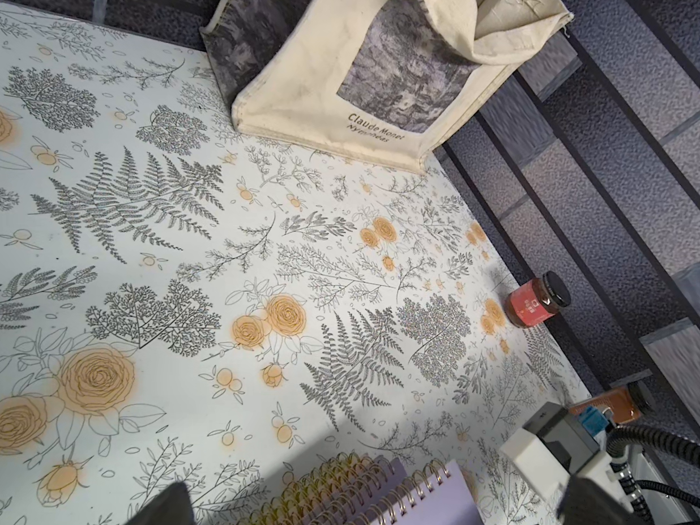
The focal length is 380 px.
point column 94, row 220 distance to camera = 11.8 in.
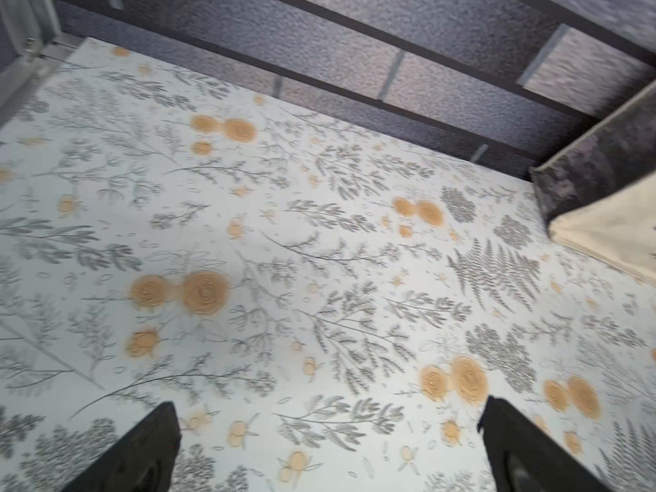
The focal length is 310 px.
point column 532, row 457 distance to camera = 2.8 in.
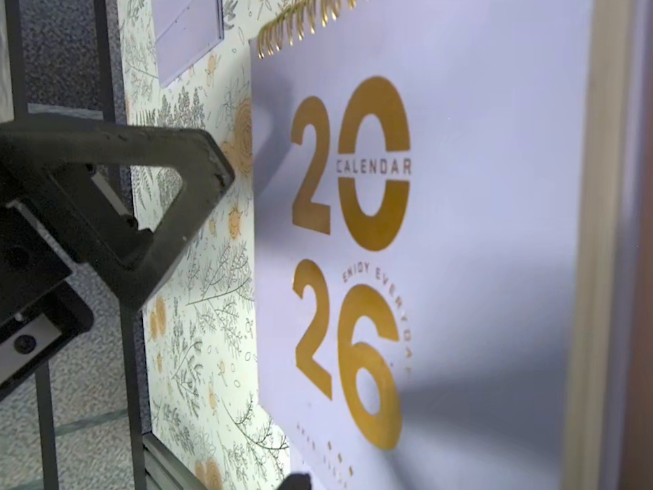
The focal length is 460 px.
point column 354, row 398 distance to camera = 5.1 in.
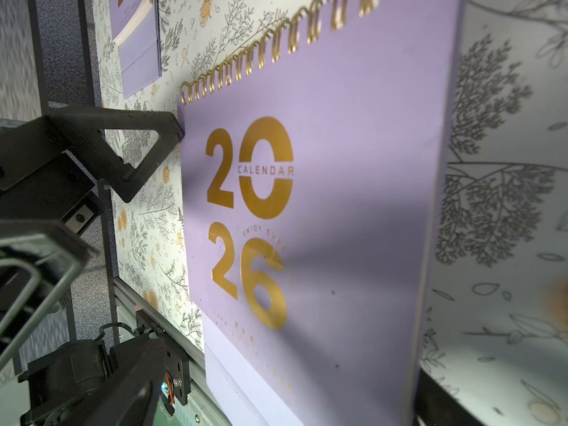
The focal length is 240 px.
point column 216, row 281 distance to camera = 6.7 in.
